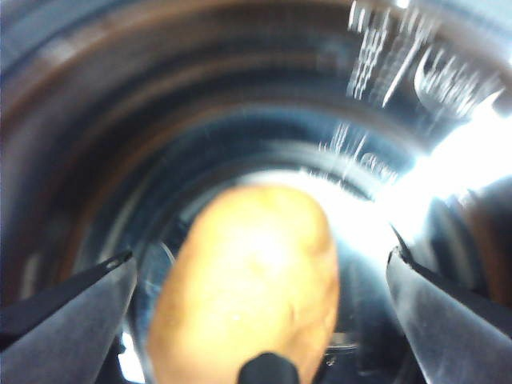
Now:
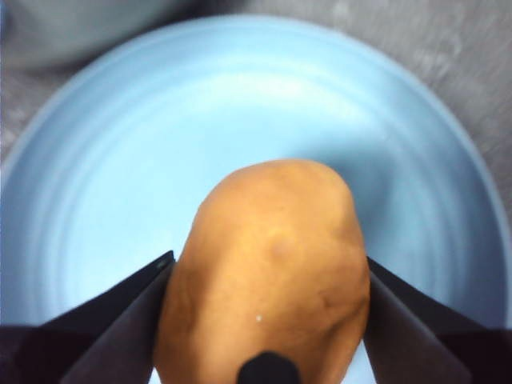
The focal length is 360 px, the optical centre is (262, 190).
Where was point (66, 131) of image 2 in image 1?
out of view
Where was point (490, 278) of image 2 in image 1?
out of view
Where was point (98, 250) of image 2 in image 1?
out of view
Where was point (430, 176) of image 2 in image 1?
out of view
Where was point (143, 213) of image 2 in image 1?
out of view
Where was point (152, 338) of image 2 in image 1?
on the gripper
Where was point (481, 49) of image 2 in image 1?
out of view
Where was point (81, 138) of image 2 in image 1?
out of view
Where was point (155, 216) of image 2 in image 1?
out of view
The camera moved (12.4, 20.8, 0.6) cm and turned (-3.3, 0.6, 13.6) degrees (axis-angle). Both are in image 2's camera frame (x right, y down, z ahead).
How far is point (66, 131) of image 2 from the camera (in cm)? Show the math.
Same point in image 1: out of view, so can't triangulate
Estimated depth ≈ 15.8 cm
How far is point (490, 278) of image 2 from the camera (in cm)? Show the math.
Same point in image 1: out of view, so can't triangulate
Estimated depth ≈ 14.0 cm
